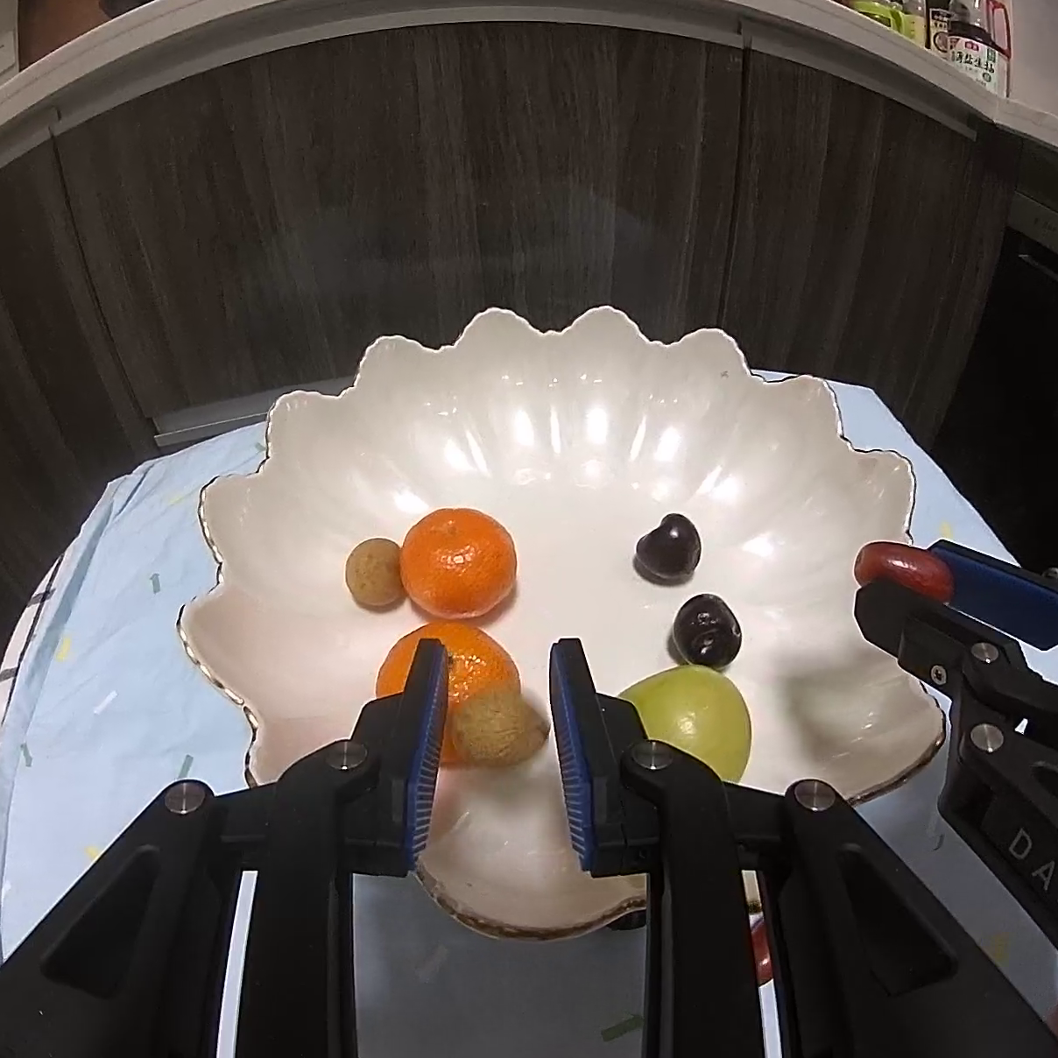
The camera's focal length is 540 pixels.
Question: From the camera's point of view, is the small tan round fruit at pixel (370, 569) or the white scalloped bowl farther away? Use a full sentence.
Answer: When the white scalloped bowl and the small tan round fruit at pixel (370, 569) are compared by camera distance, the farther is the white scalloped bowl.

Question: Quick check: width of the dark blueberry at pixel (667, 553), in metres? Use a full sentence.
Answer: Edge to edge, the dark blueberry at pixel (667, 553) spans 0.029 m.

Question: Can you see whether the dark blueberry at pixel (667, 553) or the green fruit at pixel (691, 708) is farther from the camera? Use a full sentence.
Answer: Between the dark blueberry at pixel (667, 553) and the green fruit at pixel (691, 708), the object deeper in the scene is the dark blueberry.

